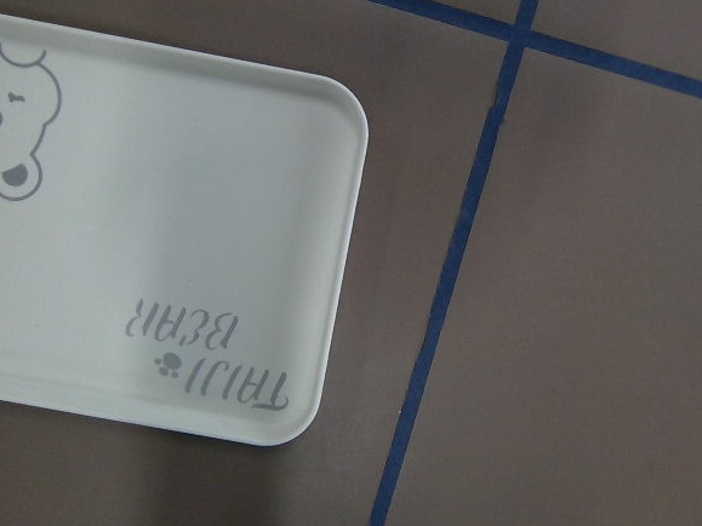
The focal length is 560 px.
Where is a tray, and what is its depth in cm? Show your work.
Position in the image: (178, 186)
Edges: (119, 419), (187, 51)
Size in pixels = sqrt((187 - 119)^2 + (419 - 51)^2) = 374 px
Actual size ≈ 22.6 cm
Depth = focal length * actual size / size in pixels = 560 * 22.6 / 374 = 33.8 cm
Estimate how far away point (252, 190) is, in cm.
33.8
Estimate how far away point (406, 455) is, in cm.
35.5
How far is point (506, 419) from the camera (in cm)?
35.5
